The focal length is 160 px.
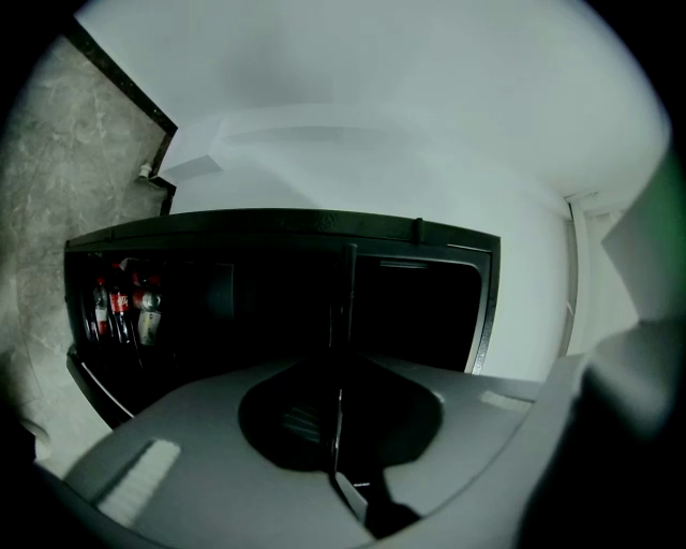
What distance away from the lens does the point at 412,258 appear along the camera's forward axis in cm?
13.6

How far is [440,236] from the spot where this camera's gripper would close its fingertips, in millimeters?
115

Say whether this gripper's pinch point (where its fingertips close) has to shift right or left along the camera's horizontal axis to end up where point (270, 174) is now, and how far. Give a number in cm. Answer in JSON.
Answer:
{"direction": "left", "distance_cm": 26.5}

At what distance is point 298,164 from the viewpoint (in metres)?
0.511

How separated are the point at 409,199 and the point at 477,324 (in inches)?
20.38

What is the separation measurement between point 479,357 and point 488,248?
0.122 metres

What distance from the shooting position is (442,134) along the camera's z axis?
0.511m

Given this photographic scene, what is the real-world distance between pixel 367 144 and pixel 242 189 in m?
0.496

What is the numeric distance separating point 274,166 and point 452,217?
700 millimetres

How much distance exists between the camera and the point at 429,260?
0.441 ft

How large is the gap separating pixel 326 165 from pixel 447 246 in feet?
1.802

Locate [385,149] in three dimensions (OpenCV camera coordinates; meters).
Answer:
(0.168, -0.470, 0.518)

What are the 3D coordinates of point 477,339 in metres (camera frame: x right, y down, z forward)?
(0.146, 0.072, 0.136)

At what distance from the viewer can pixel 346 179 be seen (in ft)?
1.708

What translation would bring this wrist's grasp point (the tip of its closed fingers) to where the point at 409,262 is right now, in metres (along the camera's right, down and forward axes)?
(0.054, -0.063, 0.030)

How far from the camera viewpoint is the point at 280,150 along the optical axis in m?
0.503

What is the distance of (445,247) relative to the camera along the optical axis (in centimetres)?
12.7

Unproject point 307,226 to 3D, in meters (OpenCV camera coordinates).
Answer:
(-0.028, -0.038, 0.129)

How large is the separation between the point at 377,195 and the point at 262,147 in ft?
1.600

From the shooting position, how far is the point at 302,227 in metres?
0.128

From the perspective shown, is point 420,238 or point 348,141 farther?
point 348,141

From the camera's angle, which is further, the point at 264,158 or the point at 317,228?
the point at 264,158

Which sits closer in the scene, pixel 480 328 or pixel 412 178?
pixel 480 328

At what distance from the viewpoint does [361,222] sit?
0.122 m
